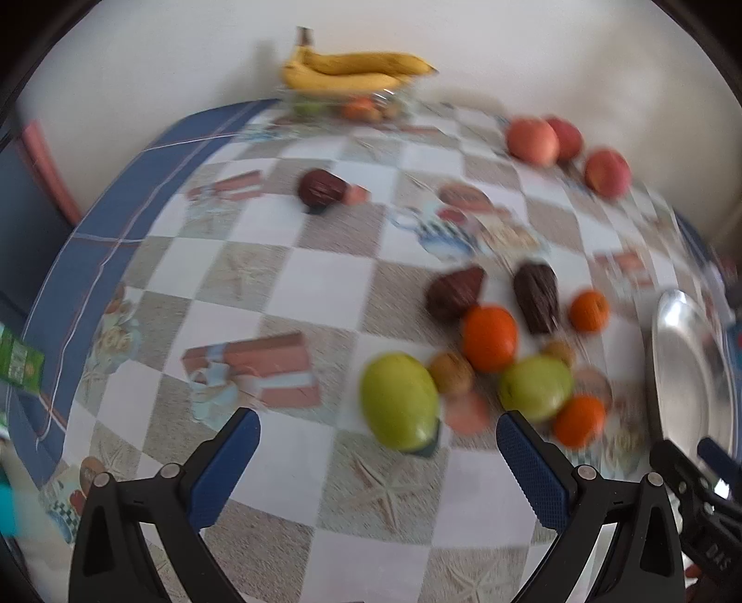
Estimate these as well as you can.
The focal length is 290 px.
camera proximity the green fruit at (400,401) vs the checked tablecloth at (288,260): green fruit
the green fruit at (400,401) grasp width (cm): 4.0
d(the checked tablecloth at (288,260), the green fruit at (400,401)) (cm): 13.9
